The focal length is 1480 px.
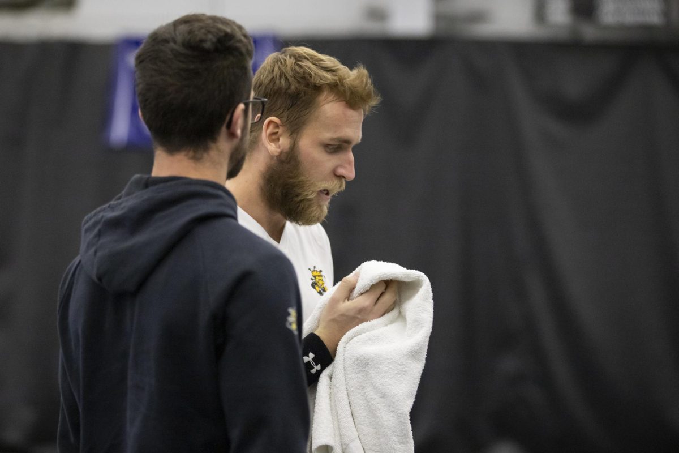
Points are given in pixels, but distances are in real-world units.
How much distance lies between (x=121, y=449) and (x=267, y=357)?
385 millimetres

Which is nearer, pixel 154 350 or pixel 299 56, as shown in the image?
pixel 154 350

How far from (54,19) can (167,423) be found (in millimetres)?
7120

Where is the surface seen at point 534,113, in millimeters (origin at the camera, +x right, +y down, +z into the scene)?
(1164, -674, 8812)

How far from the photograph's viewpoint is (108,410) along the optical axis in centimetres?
262

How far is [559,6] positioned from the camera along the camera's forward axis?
8.77 meters

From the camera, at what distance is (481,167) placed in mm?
8773

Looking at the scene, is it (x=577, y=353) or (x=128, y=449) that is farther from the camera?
(x=577, y=353)

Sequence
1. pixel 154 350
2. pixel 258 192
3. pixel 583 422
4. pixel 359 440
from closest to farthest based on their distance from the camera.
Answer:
pixel 154 350, pixel 359 440, pixel 258 192, pixel 583 422

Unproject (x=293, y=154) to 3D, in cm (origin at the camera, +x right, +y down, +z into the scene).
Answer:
(-13, -21, 421)

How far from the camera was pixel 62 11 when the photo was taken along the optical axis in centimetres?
920

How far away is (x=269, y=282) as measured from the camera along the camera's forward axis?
94.7 inches

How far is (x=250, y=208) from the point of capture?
4176mm

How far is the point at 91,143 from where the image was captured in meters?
8.98

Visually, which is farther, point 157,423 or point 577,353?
point 577,353

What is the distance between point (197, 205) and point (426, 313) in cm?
115

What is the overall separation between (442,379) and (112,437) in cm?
599

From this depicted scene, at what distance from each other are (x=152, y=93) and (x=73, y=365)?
0.56m

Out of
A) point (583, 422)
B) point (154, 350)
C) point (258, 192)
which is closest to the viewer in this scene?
point (154, 350)

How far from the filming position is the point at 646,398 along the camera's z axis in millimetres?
8469

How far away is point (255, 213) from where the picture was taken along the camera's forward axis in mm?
4176

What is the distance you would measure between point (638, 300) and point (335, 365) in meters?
5.45

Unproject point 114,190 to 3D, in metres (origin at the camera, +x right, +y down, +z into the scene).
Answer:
(-1.36, -0.22, 8.95)
